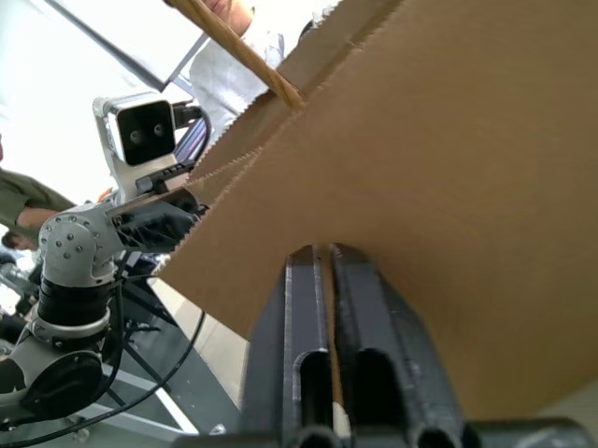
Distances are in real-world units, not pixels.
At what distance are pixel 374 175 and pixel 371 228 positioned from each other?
0.015m

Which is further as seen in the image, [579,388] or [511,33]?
[579,388]

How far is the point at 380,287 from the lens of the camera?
0.074 metres

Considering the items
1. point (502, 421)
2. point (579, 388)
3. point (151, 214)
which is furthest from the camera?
point (151, 214)

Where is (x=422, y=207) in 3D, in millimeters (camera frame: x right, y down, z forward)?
(33, -4, 94)

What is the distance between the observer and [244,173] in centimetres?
10.3

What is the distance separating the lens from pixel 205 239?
4.55 inches

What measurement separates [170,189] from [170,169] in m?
0.016

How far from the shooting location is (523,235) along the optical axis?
0.091 m

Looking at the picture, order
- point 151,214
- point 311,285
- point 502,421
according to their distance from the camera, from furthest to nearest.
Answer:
point 151,214, point 311,285, point 502,421

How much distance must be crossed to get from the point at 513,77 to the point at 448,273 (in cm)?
5.0

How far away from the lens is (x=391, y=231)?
0.099 metres

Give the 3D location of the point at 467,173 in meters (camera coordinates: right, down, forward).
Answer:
(0.042, -0.012, 0.088)

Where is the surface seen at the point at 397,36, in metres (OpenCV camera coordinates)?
(0.023, -0.042, 0.081)

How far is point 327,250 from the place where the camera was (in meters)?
0.101

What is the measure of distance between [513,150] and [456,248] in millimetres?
28

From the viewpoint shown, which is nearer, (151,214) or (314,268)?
(314,268)

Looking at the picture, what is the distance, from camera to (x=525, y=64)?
0.259 feet

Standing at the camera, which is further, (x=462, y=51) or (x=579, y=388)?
(x=579, y=388)

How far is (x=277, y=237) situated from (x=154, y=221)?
17.4 cm

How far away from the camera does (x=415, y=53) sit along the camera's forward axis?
0.082 metres

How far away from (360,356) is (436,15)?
0.072 meters

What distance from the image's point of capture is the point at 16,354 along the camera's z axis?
32.1 cm
